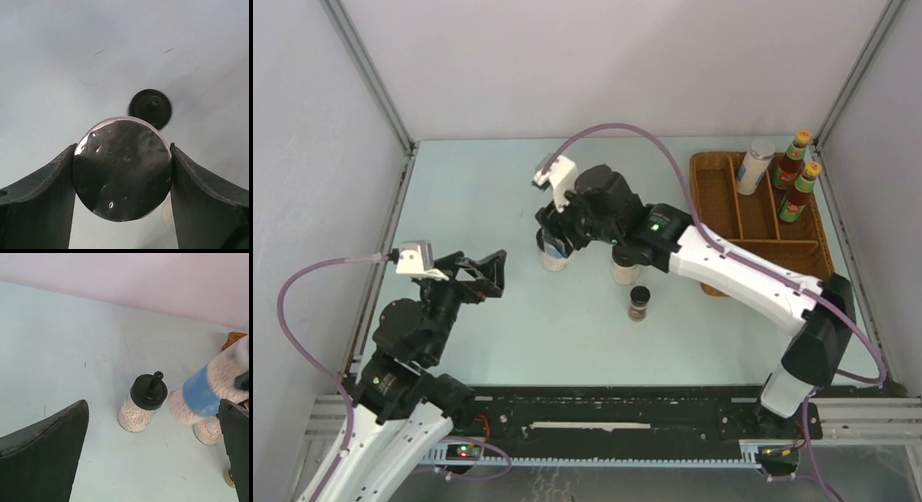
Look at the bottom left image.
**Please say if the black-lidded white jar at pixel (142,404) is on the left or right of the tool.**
It's left for the black-lidded white jar at pixel (142,404).

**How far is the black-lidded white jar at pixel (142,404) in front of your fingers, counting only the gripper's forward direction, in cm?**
12.1 cm forward.

